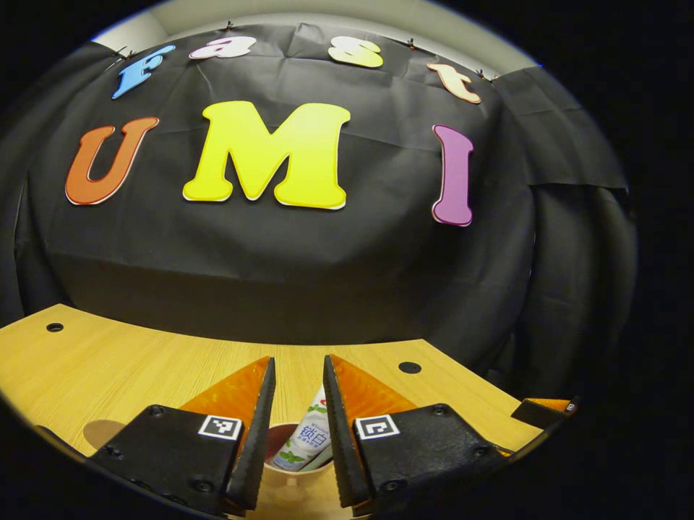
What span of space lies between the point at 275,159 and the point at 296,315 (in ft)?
1.281

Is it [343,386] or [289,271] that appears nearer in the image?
[343,386]

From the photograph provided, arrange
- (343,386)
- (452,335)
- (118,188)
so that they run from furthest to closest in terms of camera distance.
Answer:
(452,335) → (118,188) → (343,386)

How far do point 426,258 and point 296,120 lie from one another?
482 millimetres

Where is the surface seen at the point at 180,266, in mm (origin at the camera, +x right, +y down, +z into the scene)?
(-341, 13, 387)

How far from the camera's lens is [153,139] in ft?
1.098

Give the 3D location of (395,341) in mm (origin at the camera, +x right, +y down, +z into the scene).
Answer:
(140, 248, 583)

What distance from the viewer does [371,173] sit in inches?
19.83

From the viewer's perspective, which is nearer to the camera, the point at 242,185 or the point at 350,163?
the point at 242,185

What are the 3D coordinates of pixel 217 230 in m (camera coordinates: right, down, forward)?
(-0.258, -0.070, 0.411)

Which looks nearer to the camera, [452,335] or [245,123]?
[245,123]

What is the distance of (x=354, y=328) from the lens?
20.83 inches

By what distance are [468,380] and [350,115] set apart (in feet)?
2.500

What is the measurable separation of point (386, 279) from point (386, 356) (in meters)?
0.205

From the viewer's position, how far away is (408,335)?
1.927ft

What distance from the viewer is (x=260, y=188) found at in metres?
0.430

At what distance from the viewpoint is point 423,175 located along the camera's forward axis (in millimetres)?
517

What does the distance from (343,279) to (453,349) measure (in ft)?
1.488

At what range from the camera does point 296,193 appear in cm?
45.2

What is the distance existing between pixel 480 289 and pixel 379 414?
66.6cm

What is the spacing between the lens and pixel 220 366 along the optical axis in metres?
0.350

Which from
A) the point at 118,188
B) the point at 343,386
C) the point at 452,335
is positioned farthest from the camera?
the point at 452,335

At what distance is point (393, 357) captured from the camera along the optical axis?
1.631ft
